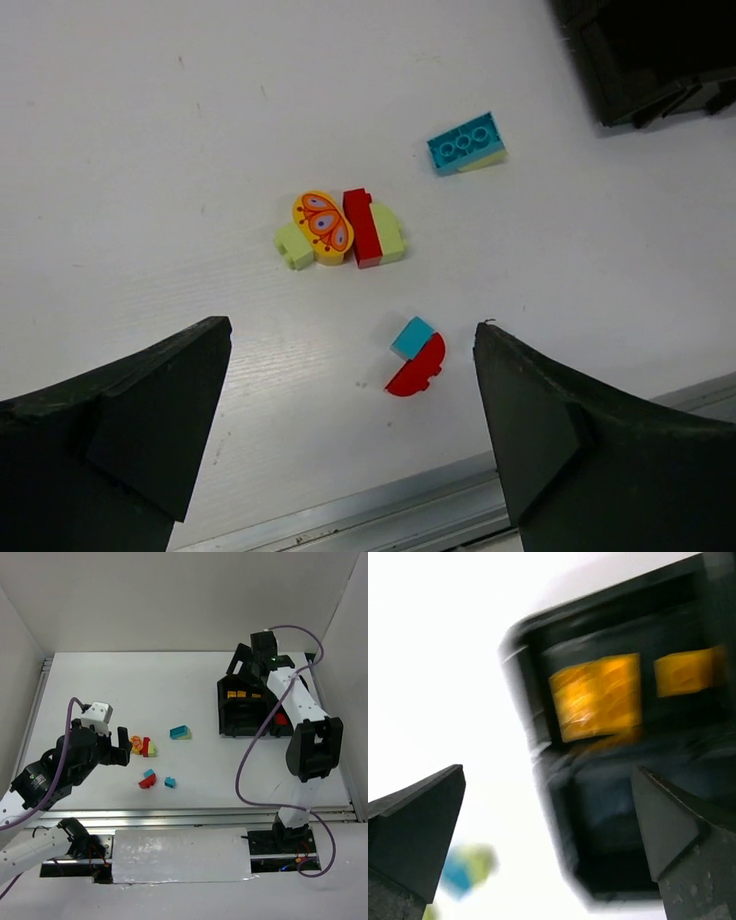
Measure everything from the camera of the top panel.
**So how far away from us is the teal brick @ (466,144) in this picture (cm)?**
42.3 centimeters

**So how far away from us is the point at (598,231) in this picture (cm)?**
43.9 centimeters

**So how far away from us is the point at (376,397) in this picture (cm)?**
38.6 centimeters

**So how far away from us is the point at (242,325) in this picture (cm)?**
38.9 centimeters

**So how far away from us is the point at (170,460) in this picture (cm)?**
10.7 centimeters

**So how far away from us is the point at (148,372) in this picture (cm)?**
9.5 centimeters

